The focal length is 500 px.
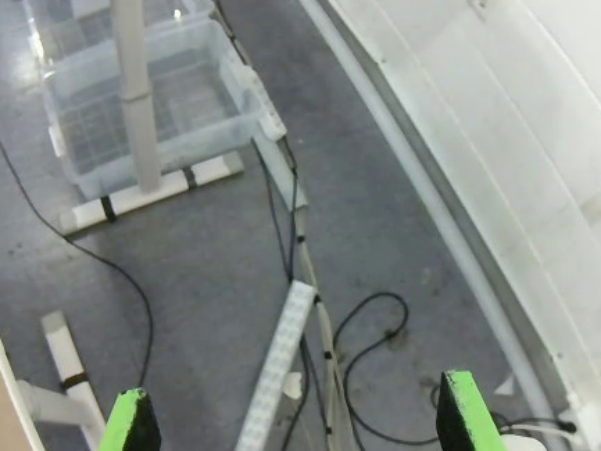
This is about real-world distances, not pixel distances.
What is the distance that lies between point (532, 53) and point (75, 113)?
120.3cm

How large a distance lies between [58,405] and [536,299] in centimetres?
116.7

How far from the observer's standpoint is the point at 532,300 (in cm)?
122.5

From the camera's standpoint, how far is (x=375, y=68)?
150.8 cm

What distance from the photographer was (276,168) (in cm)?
137.2

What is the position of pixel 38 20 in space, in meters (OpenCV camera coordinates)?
(-0.814, -0.650, 1.339)

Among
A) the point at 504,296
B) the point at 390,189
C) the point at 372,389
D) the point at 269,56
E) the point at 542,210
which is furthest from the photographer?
the point at 269,56

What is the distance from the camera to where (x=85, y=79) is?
132.0 cm

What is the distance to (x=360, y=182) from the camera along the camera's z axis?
1414 mm

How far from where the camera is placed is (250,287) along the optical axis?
124.8 cm

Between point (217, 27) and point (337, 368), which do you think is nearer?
point (337, 368)

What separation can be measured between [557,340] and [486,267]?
283mm

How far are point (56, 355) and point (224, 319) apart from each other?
1.399 feet

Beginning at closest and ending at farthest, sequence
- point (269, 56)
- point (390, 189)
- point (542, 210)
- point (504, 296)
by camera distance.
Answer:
point (542, 210), point (504, 296), point (390, 189), point (269, 56)

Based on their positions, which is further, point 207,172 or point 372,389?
point 207,172

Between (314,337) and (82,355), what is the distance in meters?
0.57

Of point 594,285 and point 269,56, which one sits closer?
point 594,285

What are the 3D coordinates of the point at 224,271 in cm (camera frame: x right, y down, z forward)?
(-19.1, 11.3, 125.2)

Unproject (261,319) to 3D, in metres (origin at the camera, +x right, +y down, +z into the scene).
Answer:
(-0.096, 0.230, 1.221)

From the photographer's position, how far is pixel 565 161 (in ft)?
3.23

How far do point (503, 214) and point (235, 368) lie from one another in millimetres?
774

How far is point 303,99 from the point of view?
149.6cm

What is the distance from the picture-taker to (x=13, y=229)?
1199mm
